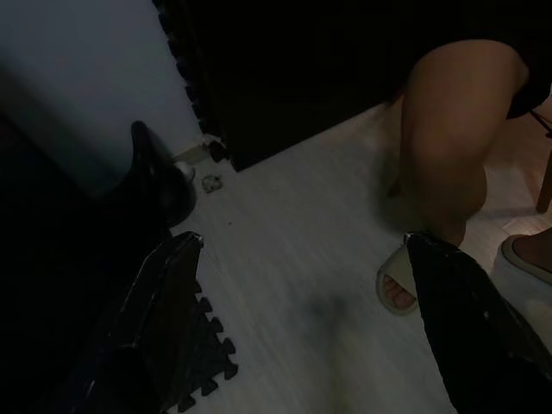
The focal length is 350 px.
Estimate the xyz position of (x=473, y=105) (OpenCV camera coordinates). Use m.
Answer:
(0.229, -0.118, 0.410)

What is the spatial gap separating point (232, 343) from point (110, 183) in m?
0.524

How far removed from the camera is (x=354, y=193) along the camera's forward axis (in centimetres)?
95.6

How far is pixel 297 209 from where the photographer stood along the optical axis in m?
0.946

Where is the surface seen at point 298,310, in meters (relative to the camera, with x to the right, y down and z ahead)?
(0.045, 0.241, 0.811)

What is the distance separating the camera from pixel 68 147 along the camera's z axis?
0.829 metres

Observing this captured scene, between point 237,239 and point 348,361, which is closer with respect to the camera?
point 348,361

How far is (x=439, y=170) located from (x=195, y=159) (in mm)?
735

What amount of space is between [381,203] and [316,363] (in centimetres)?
43.5

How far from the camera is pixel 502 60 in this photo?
42.3 centimetres

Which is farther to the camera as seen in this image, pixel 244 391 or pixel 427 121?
pixel 244 391

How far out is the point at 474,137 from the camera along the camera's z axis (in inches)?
16.26

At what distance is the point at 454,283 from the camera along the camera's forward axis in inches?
3.22

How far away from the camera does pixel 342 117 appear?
3.507 ft

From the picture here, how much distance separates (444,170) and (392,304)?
0.426m

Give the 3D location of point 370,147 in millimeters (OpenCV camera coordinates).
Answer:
(266, -172, 1027)

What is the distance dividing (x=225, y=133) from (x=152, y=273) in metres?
0.846

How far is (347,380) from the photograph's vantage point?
0.727 m

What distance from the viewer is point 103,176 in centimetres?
90.7

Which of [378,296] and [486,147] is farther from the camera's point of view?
[378,296]

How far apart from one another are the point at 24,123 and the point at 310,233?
2.339ft

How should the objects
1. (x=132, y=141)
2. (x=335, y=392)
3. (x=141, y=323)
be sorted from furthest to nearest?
(x=132, y=141) > (x=335, y=392) > (x=141, y=323)

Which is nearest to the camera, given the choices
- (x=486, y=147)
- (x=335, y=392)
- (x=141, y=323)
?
(x=141, y=323)
